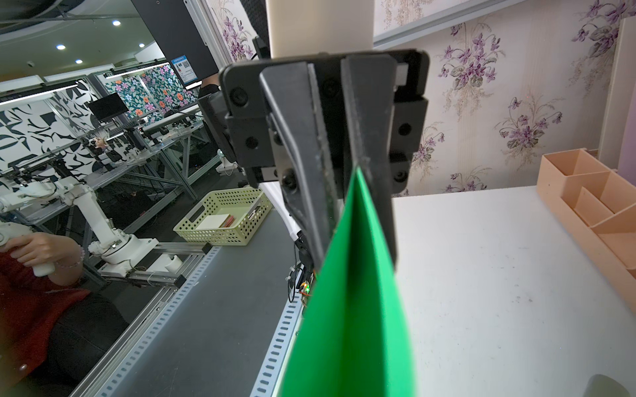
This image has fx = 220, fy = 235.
Tell me whether the hand should shift up or down, as the wrist camera sees it, to point at the paper at [351, 309]. Up from the camera's view.
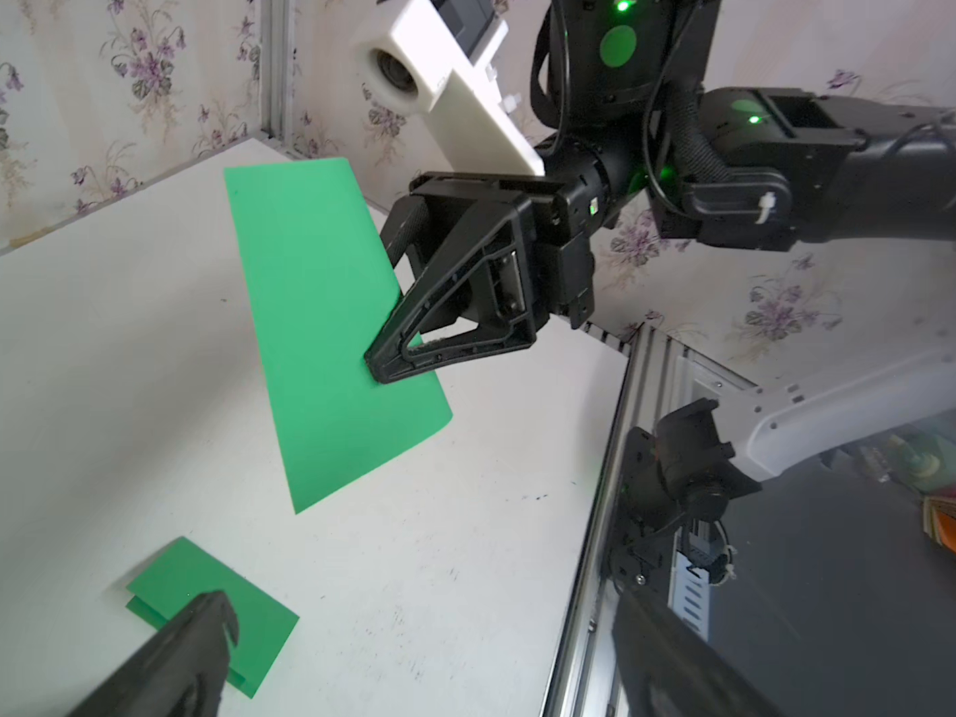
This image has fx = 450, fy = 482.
Tell me whether the hand should shift up or down, as the wrist camera sees it, to point at the paper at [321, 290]. Up from the camera's view.
